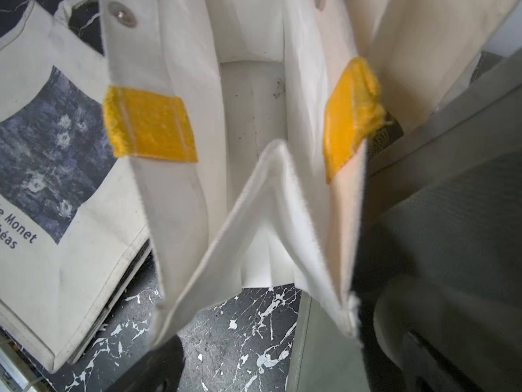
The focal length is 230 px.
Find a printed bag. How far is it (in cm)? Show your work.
Pixel: (40, 143)
Endpoints: (58, 21), (58, 368)
Span in the image = 368 − 21 = 347 px
Real span ≈ 42.9 cm
Distance = focal length × real span / span in the image = 230 × 42.9 / 347 = 28.4 cm
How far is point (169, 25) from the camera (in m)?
0.143
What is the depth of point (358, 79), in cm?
9.1
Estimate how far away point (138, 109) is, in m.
0.107
